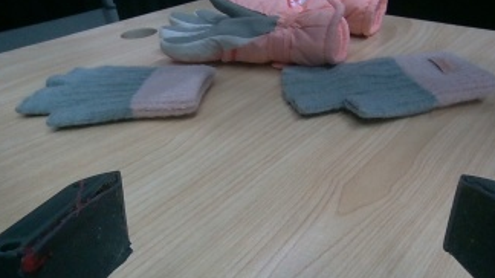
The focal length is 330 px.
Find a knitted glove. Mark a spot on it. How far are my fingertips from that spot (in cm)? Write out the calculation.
Where the fingertips would meet: at (283, 196), depth: about 11.4 cm
Knitted glove: at (110, 93), depth: about 27.5 cm
Ahead = object depth - fingertip depth = 27.5 - 11.4 = 16.1 cm
Right of the fingertips: about -13.0 cm
Down from the fingertips: about -7.5 cm
Straight-line distance = sqrt(ahead^2 + right^2 + down^2) = sqrt(16.1^2 + (-13.0)^2 + (-7.5)^2) = 22.0 cm
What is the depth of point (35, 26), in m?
1.378
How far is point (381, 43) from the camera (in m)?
0.372
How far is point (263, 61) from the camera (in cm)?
32.3
